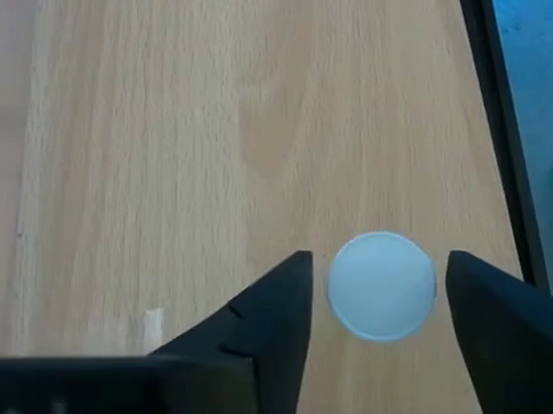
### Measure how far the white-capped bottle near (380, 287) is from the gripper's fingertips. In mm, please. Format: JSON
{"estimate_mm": 6}

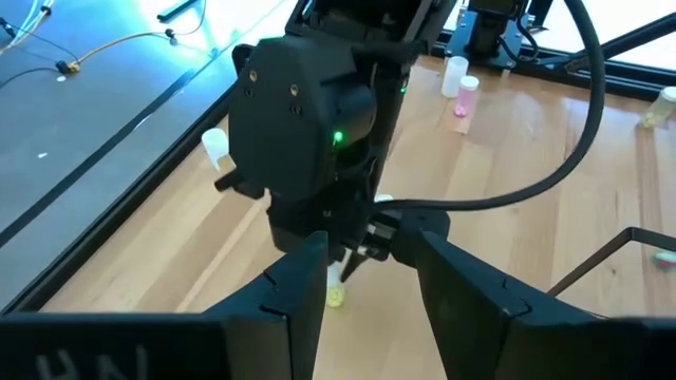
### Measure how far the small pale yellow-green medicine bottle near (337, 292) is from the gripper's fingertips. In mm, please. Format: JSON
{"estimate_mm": 289}

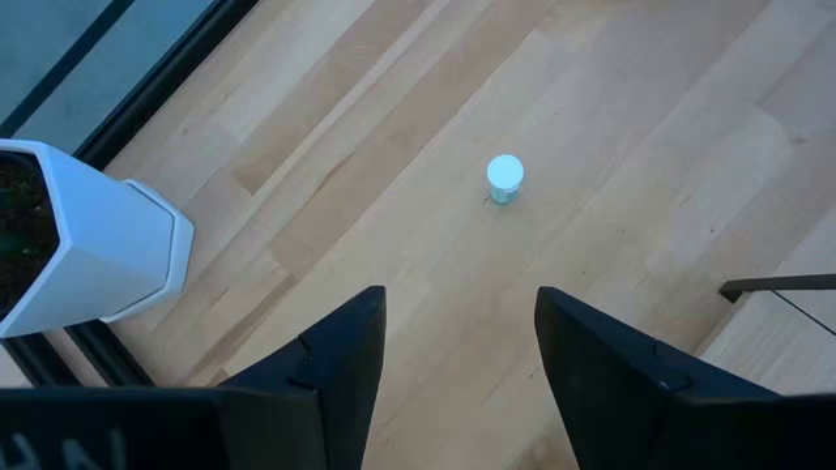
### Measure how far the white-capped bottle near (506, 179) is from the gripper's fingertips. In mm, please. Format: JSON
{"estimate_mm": 219}

